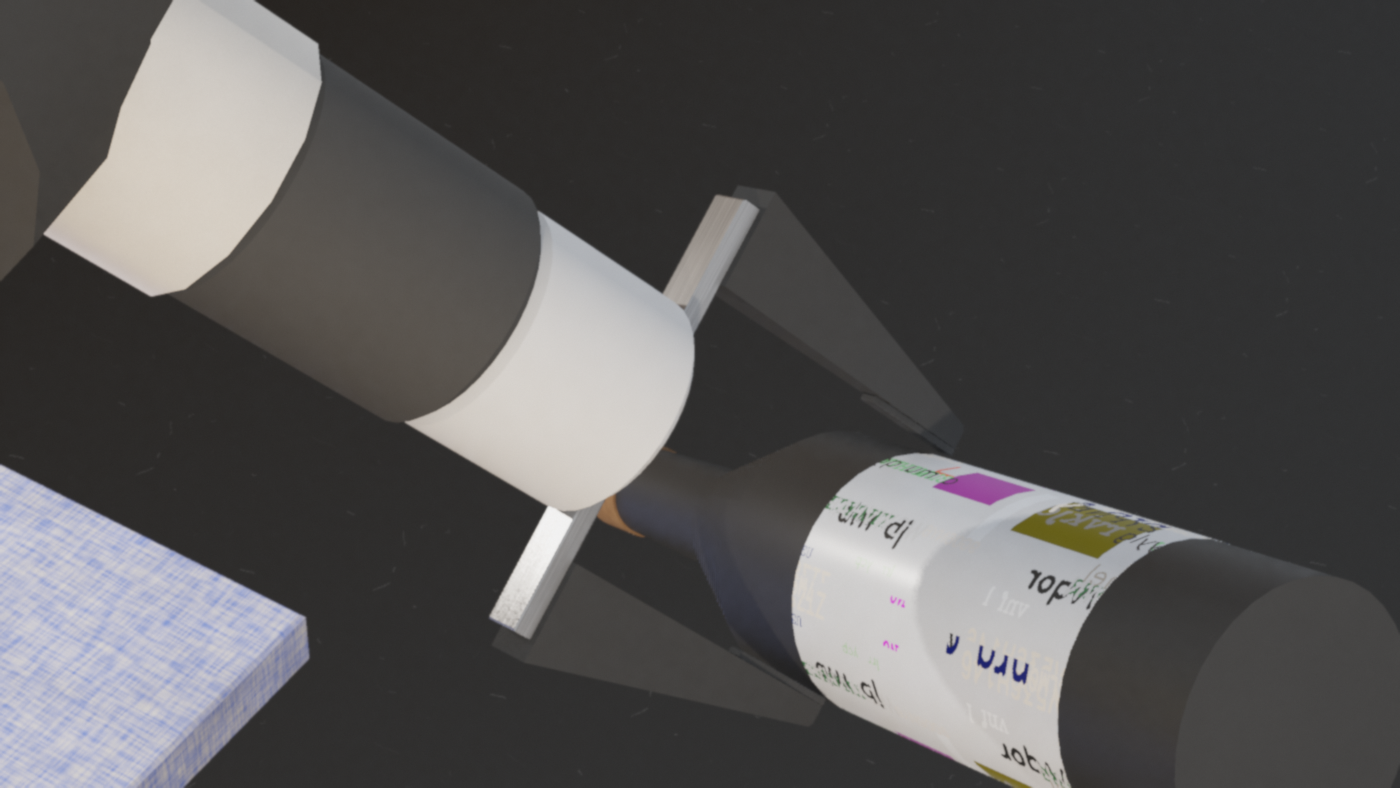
The distance from the point at (111, 362) to the bottle at (1031, 621) is 186.5 centimetres.
The camera sees the bottle at (1031, 621) at a depth of 61.3 centimetres.
Between the point at (208, 86) and the point at (111, 362), the one closer to the camera is the point at (208, 86).
The range from the camera to the point at (1279, 601) is 57.7 centimetres.
The point at (1103, 500) lies at roughly 228.6 centimetres from the camera.
The depth at the point at (48, 589) is 108.6 centimetres.
The camera is separated from the point at (850, 365) by 68.2 centimetres.
